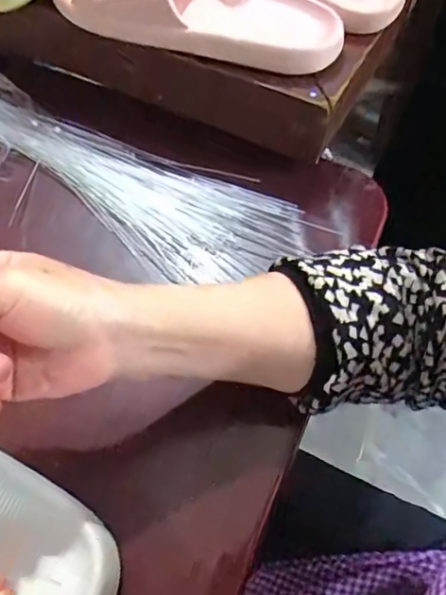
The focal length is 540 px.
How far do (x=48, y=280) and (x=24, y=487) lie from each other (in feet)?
0.425

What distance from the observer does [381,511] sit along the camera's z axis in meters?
0.559

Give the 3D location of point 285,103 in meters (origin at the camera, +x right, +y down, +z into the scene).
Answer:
(0.050, -0.155, 0.424)

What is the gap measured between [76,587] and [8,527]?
0.162 ft

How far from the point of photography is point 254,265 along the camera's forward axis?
16.69 inches

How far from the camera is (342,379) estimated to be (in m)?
0.317

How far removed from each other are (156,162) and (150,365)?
23.6 cm

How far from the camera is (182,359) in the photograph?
308 mm

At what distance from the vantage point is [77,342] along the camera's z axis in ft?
0.901

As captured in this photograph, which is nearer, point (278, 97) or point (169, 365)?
point (169, 365)

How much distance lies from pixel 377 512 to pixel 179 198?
367 millimetres

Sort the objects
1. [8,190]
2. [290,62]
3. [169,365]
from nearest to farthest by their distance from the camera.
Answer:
[169,365] → [290,62] → [8,190]

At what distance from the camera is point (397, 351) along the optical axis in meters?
0.334

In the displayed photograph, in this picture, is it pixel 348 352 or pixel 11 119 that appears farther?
pixel 11 119

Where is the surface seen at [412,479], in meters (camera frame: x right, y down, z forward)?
(0.371, 0.354, 1.089)

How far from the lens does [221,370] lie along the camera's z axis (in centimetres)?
31.9

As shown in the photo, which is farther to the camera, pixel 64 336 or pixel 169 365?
pixel 169 365

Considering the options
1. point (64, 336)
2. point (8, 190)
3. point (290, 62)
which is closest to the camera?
point (64, 336)

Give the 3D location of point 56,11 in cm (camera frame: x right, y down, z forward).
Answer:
(-14.4, -24.6, 45.6)

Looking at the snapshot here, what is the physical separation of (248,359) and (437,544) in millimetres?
348

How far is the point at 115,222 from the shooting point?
0.444 m

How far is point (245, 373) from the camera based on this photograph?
1.064ft

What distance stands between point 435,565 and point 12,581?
349mm
